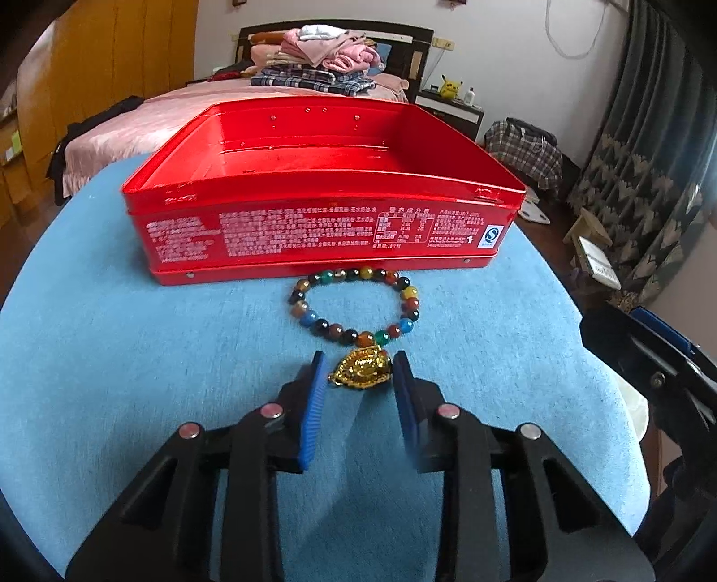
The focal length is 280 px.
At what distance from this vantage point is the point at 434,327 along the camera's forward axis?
149 millimetres

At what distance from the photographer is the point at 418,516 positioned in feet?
0.274

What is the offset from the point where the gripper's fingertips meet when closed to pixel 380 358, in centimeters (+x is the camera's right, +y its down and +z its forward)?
(0.9, -0.6, -0.7)

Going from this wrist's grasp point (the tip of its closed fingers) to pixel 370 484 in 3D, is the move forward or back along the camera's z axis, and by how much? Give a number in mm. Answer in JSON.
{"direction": "back", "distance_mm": 39}

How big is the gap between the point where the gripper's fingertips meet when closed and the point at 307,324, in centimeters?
3.4

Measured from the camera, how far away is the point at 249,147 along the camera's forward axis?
0.281 meters

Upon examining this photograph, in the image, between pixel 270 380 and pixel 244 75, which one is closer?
pixel 270 380

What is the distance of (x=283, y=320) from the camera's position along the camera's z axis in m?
0.140

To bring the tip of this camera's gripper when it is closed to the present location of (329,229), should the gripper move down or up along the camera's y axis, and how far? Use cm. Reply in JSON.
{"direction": "up", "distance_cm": 6.8}

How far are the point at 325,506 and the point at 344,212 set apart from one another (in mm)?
132

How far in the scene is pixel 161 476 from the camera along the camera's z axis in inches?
1.76

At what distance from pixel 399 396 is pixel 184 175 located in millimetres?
227

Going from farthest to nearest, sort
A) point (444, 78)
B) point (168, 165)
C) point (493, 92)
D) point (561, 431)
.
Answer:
point (493, 92)
point (444, 78)
point (168, 165)
point (561, 431)

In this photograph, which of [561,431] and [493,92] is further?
[493,92]

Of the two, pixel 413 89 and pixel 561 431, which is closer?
pixel 561 431

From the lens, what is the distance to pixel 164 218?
10.7cm

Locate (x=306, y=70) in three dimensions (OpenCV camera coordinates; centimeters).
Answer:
(-25.2, -104.5, 95.0)

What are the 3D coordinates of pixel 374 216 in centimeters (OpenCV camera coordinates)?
(0.7, -4.0, 13.7)

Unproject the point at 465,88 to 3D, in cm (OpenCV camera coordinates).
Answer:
(73.2, -143.3, 142.2)

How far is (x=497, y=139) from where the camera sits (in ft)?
5.102

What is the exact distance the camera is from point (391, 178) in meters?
0.122

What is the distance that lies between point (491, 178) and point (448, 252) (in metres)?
0.075

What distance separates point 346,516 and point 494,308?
0.486 feet

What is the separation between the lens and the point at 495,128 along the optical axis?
5.033 ft

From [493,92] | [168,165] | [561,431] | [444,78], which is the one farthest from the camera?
[493,92]

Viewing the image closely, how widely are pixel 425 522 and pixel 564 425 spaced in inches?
3.88

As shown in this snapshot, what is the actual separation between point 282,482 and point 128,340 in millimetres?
113
